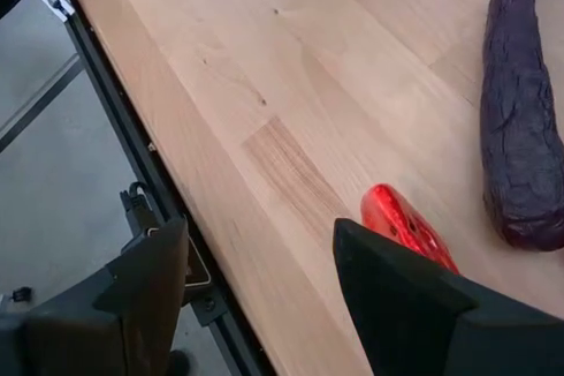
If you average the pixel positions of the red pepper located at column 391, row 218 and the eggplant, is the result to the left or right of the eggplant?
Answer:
left
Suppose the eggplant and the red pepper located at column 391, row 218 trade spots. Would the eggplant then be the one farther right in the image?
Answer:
no
